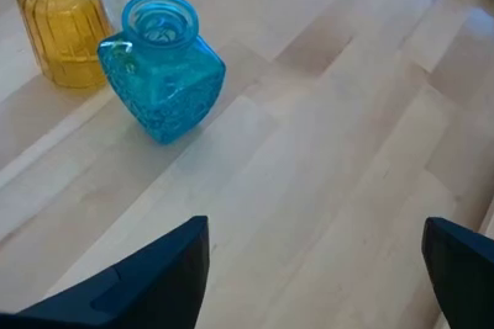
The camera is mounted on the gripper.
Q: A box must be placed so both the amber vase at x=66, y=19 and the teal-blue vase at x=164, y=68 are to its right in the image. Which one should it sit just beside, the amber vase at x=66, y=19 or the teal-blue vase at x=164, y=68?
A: the amber vase
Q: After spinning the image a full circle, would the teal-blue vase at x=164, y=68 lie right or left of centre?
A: left
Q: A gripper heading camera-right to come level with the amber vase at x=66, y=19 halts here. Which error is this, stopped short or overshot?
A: overshot
